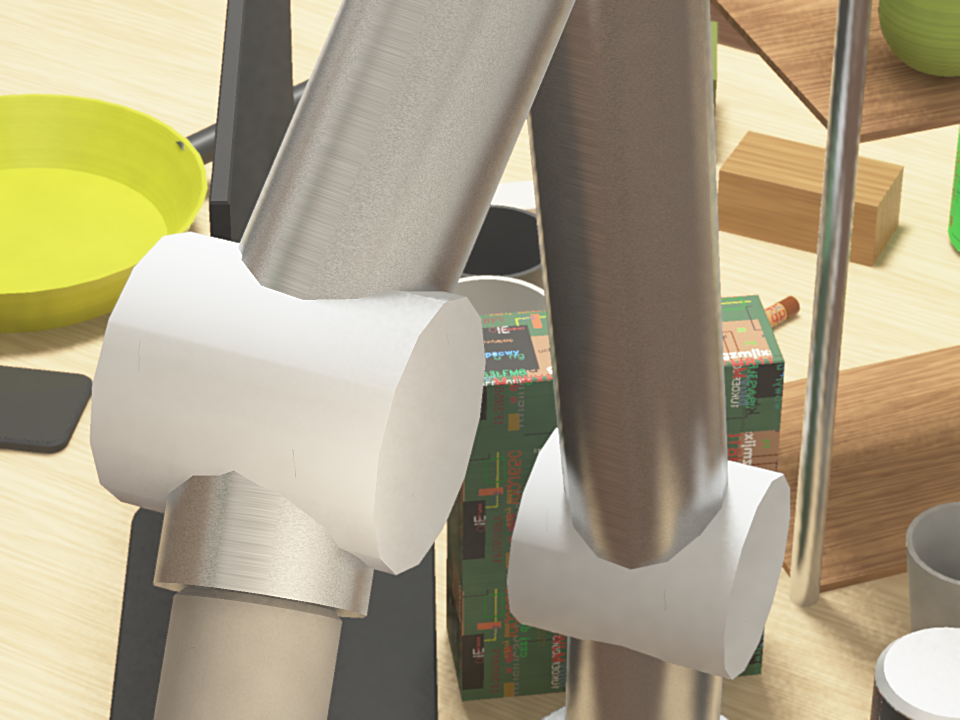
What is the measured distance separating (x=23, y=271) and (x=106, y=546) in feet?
0.935

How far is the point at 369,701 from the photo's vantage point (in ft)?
5.322

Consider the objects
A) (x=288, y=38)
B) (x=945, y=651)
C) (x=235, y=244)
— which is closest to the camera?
(x=235, y=244)

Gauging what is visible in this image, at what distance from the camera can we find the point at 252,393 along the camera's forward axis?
1.037 metres

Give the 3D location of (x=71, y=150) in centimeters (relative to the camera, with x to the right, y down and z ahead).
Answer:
(-27.0, -13.9, 206.6)

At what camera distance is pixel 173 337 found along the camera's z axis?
1048 mm

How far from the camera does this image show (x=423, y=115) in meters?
1.055

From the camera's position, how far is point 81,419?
184.2cm

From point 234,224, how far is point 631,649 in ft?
1.158

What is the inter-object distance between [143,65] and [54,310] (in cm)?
34.1

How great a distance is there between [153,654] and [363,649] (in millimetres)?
111

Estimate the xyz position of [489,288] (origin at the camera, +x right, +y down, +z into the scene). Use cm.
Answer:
(0.5, -4.1, 180.5)

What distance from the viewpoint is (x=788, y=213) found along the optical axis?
198.9cm

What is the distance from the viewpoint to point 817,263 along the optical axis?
158.5cm

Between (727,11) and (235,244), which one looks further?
(727,11)

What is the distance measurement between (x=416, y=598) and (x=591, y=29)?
0.581 m

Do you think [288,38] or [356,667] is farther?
[288,38]

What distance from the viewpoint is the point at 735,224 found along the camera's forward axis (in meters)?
2.010

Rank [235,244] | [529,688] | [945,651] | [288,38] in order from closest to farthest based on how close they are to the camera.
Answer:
1. [235,244]
2. [945,651]
3. [529,688]
4. [288,38]

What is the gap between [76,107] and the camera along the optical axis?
2063mm

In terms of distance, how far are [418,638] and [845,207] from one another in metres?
0.328

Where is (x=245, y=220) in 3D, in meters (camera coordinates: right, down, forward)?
(-0.096, -0.057, 1.284)
